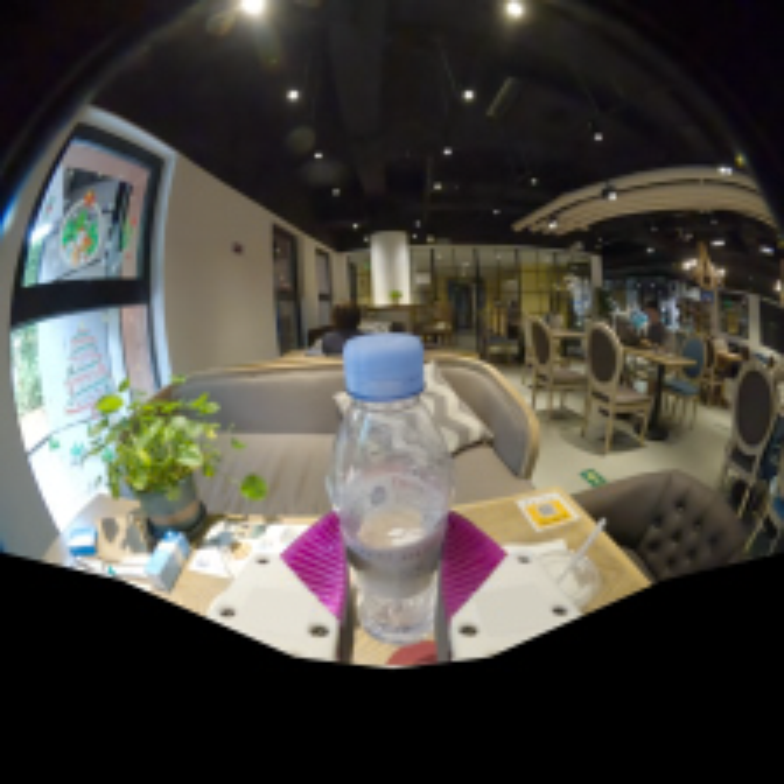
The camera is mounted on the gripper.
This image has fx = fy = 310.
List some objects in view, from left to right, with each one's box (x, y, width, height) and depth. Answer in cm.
wooden dining table: [154, 486, 497, 179], 35.2 cm
gray sofa: [161, 354, 378, 160], 140.0 cm
gray zigzag pillow: [336, 364, 158, 91], 116.5 cm
yellow and white card: [518, 494, 63, 38], 48.2 cm
wooden upholstered chair: [528, 318, 60, 98], 268.6 cm
clear plastic cup: [539, 550, 63, 59], 21.7 cm
wooden upholstered chair: [581, 326, 70, 126], 190.7 cm
green potted plant: [595, 287, 21, 35], 501.5 cm

